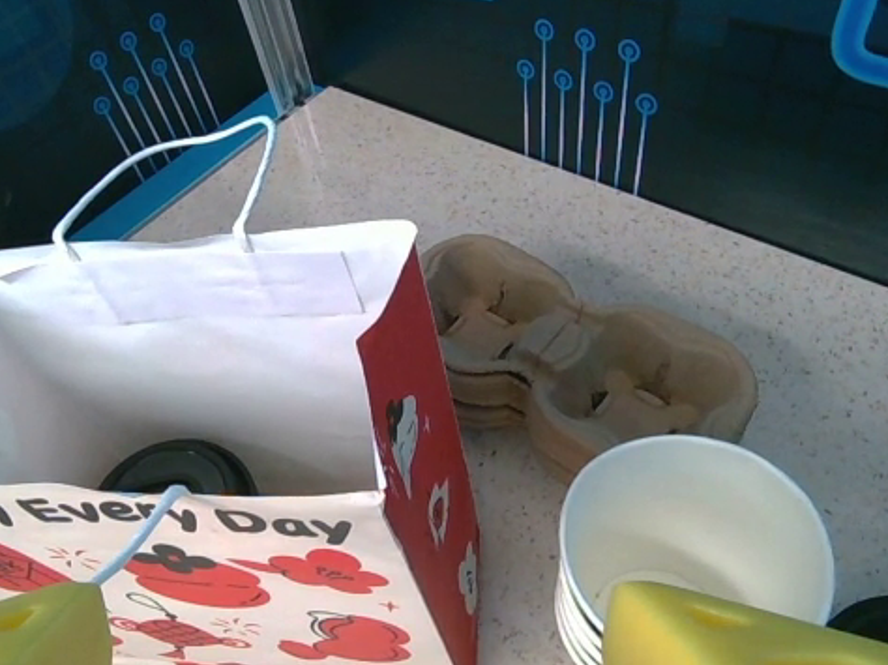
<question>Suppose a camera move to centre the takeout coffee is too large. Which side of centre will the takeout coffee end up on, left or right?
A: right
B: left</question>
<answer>A</answer>
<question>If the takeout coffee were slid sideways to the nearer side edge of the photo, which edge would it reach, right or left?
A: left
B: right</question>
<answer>A</answer>
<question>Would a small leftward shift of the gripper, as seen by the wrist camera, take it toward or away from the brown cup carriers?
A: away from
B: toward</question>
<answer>A</answer>
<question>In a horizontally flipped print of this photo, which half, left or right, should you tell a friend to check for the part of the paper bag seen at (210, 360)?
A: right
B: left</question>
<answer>A</answer>
